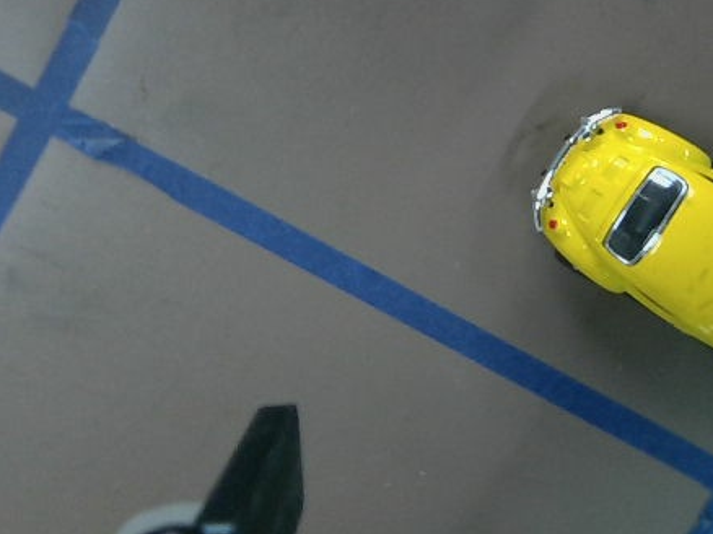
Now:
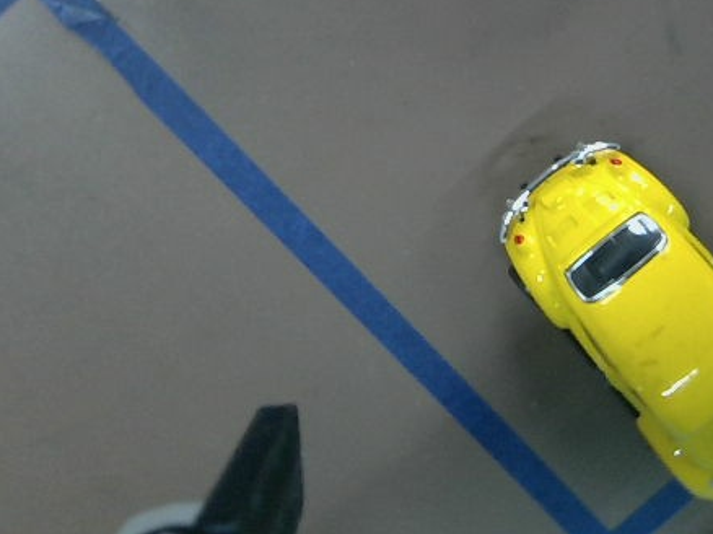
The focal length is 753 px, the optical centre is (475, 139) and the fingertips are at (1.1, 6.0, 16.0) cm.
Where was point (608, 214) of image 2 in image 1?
[628, 175]
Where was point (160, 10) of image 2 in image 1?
[169, 118]
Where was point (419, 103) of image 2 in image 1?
[424, 127]
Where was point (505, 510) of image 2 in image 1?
[625, 472]
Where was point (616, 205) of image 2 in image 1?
[633, 166]
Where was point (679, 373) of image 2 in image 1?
out of view
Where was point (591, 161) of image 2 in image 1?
[598, 132]
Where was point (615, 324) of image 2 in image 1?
[662, 278]
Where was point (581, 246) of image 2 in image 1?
[611, 214]
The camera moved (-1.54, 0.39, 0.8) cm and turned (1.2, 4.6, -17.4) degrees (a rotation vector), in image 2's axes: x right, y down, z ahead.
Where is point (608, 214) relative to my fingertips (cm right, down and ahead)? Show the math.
Match in image 1: (628, 175)
Lens distortion: small
With the camera's turn undone = (628, 175) rotated by (-1.2, -4.6, 17.4) degrees = (547, 225)
Disparity in x = 547 − 608 = -61 px
Pixels from centre = 547 − 475 = 72 px
Depth = (focal length × move right − pixels from centre × move ahead) / disparity = (753 × (-1.54) − 72 × 0.8) / (-61) = (-1159.62 − 57.6) / (-61) = -1217.22 / (-61) = 20.0 cm
Right of the camera = (x − centre x) × depth / focal length = (608 − 475) × 20.0 / 753 = 3.5 cm
Down from the camera = (y − centre y) × depth / focal length = (214 − 139) × 20.0 / 753 = 2.0 cm
Offset = (right, down, depth) − fingertips = (3.5, 2.0, 20.0) − (1.1, 6.0, 16.0) = (2.4, -4.0, 4.0) cm
Is that point where the fingertips would close? no
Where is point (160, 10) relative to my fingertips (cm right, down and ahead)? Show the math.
Match in image 1: (169, 118)
Lens distortion: small
With the camera's turn undone = (169, 118) rotated by (-1.2, -4.6, 17.4) degrees = (116, 30)
Disparity in x = 116 − 160 = -44 px
Pixels from centre = 116 − 475 = -359 px
Depth = (focal length × move right − pixels from centre × move ahead) / disparity = (753 × (-1.54) − (-359) × 0.8) / (-44) = (-1159.62 − (-287.2)) / (-44) = -872.42 / (-44) = 19.8 cm
Right of the camera = (x − centre x) × depth / focal length = (160 − 475) × 19.8 / 753 = -8.3 cm
Down from the camera = (y − centre y) × depth / focal length = (10 − 139) × 19.8 / 753 = -3.4 cm
Offset = (right, down, depth) − fingertips = (-8.3, -3.4, 19.8) − (1.1, 6.0, 16.0) = (-9.4, -9.4, 3.8) cm
Is that point where the fingertips would close? no
